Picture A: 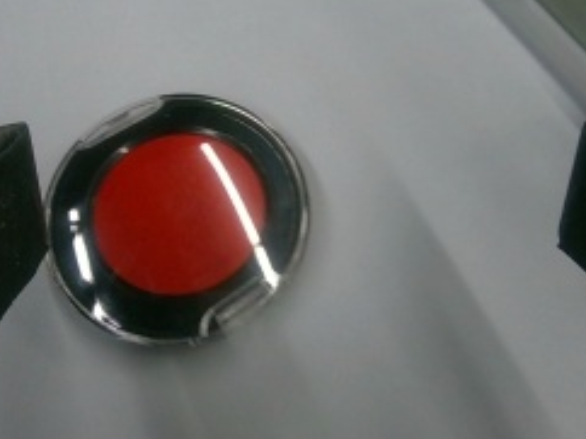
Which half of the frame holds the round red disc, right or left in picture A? Left
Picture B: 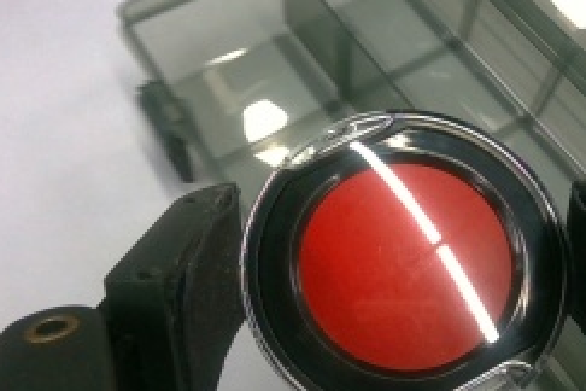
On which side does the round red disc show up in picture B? Right
